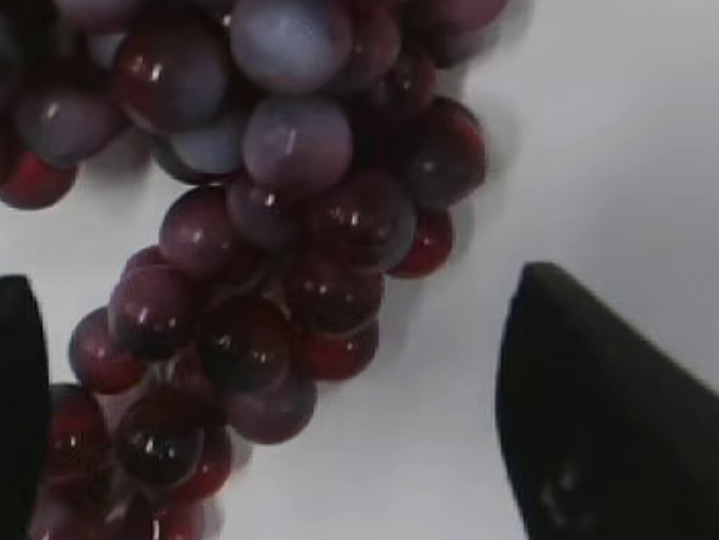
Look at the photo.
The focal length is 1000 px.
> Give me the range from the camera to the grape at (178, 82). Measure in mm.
149
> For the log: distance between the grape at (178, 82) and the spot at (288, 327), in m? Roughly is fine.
0.06
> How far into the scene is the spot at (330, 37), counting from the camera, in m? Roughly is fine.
0.14
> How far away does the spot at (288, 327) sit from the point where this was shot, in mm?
191
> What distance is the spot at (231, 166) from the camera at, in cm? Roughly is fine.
17
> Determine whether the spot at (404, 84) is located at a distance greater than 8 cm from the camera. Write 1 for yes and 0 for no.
1
